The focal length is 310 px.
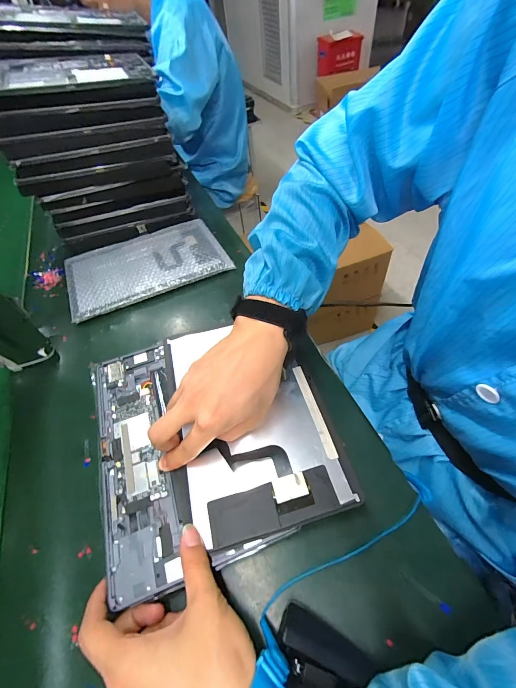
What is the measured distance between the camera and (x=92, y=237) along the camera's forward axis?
61.1 cm

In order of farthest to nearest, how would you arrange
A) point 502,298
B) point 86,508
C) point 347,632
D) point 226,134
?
point 226,134
point 86,508
point 347,632
point 502,298

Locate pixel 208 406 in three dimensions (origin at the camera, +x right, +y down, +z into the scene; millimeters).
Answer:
(-43, 54, 270)

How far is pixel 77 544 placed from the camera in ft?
1.01

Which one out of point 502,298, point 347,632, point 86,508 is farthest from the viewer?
point 86,508

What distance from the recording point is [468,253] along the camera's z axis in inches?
9.72

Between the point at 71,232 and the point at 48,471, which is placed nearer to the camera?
the point at 48,471

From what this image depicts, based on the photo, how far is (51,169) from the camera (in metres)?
0.50

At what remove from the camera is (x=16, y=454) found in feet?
1.16

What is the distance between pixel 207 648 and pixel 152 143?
2.089ft

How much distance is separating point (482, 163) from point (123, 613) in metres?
0.45

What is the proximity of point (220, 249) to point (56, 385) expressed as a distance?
1.107 feet

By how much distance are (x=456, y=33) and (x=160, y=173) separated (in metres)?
0.48

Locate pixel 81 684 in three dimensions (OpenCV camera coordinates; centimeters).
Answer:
(-13.9, 26.9, 24.9)

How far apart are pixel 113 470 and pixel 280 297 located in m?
0.24

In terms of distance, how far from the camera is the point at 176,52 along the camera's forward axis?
2.628ft

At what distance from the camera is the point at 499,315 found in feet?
0.78

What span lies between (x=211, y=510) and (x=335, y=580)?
0.408 feet

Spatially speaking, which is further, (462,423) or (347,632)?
(462,423)

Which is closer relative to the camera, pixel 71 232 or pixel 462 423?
pixel 462 423

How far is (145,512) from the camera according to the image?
0.29 m

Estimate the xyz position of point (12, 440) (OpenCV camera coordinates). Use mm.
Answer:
(-283, 111, 363)

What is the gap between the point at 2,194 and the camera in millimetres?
641
